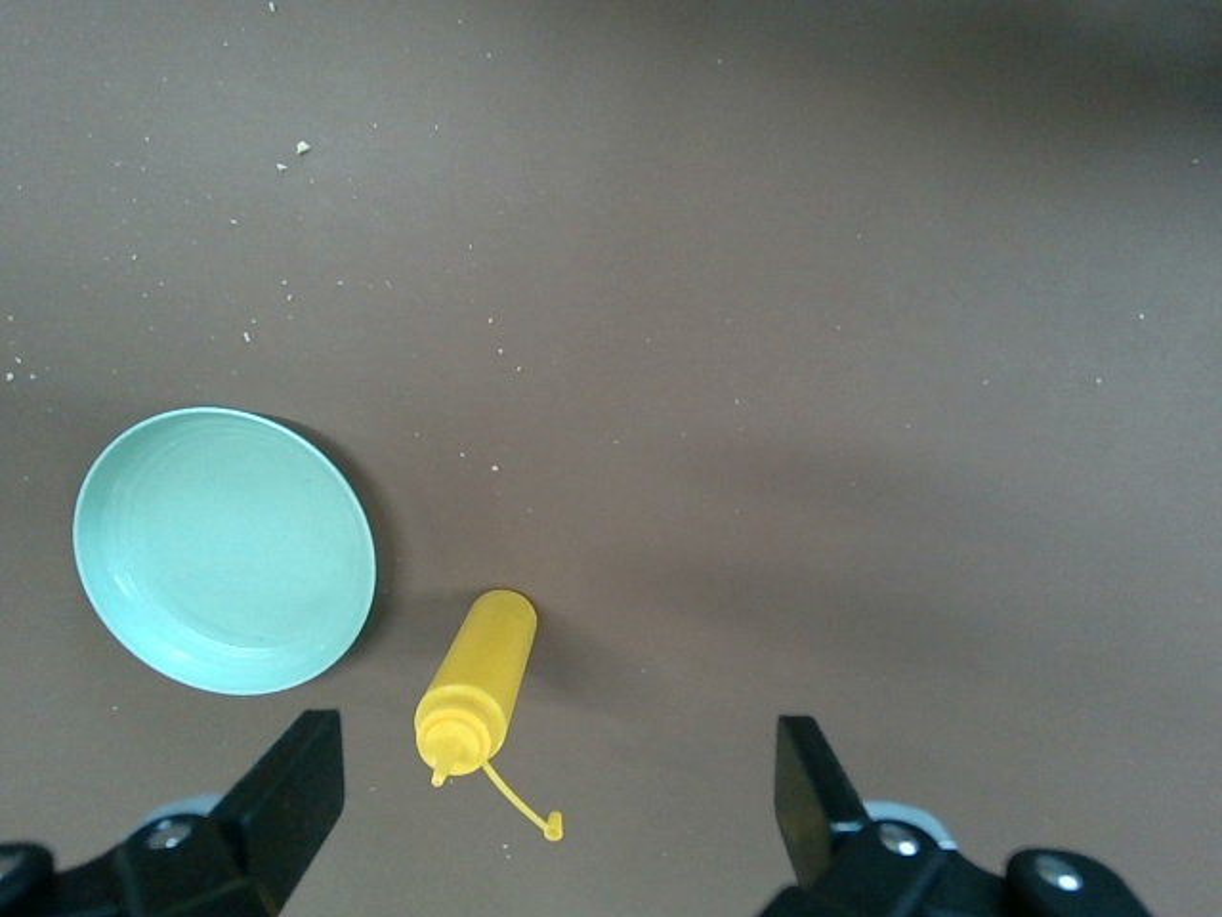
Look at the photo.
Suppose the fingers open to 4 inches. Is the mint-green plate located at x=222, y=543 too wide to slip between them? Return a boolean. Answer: true
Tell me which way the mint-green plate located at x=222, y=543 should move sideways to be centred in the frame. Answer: right
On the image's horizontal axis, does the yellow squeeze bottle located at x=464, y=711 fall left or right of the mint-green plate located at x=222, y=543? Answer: right
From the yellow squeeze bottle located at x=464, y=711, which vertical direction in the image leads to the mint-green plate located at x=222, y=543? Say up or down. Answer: up
